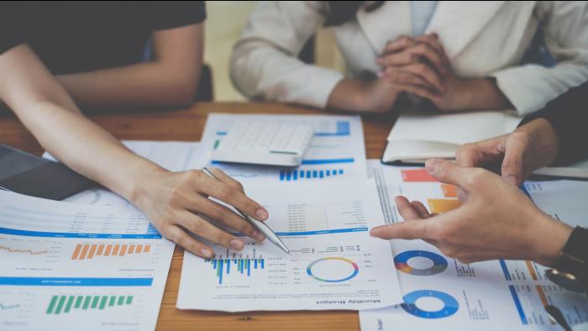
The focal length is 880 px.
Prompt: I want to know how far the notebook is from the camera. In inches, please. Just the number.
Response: 42.8

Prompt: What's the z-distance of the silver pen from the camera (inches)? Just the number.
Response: 34.8

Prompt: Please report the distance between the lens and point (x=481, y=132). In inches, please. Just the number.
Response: 42.7

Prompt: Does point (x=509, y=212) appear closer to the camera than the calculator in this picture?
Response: yep

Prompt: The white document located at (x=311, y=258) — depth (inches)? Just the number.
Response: 34.0

